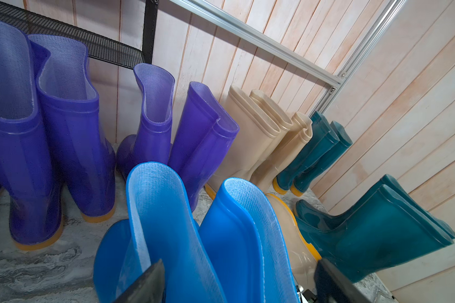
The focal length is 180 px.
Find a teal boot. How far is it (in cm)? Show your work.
Pixel: (387, 233)
Endpoints: (363, 202), (388, 267)
Apparent size = √((388 − 363)² + (267 − 202)²) = 70 px
Physical size ≈ 15.7 cm
Depth = focal length × physical size ÷ apparent size = 180 × 15.7 ÷ 70 = 40.4 cm
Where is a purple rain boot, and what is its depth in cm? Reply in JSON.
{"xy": [207, 130], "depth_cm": 31.0}
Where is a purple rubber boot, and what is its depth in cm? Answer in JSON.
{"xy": [83, 155], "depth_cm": 23.3}
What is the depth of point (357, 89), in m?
0.708
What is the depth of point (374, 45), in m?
0.661
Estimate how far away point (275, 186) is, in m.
0.672
